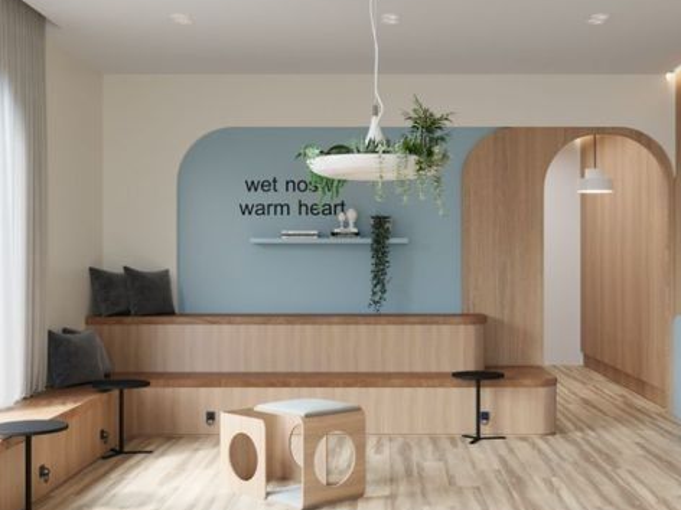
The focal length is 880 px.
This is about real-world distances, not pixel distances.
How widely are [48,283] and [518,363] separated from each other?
395 cm

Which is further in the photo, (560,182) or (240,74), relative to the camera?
(560,182)

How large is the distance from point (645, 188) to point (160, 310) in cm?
455

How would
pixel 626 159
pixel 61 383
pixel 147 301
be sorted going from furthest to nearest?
pixel 626 159, pixel 147 301, pixel 61 383

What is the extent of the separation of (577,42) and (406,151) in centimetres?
250

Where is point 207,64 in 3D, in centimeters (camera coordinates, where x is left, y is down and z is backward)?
(108, -155, -715)

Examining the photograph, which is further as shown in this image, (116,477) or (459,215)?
(459,215)

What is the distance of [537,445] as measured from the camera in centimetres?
629

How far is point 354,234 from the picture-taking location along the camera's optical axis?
755cm

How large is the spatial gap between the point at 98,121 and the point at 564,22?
3.95 meters

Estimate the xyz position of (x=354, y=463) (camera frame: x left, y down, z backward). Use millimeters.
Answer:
(-77, 1180, -4981)

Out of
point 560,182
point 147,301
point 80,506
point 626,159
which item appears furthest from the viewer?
point 560,182

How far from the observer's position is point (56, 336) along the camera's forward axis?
6124mm

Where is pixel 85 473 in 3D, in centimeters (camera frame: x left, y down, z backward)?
(160, 137, -552)

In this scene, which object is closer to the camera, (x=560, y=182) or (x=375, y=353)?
(x=375, y=353)

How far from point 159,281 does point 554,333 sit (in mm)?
5258

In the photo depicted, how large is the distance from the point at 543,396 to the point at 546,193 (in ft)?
15.2

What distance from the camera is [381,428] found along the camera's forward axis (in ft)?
21.9

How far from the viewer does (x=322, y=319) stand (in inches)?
283

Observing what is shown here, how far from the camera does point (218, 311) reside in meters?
7.66

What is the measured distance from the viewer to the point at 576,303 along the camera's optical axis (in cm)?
1062

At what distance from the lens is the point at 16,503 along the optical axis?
4605mm

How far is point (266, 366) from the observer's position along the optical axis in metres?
7.13
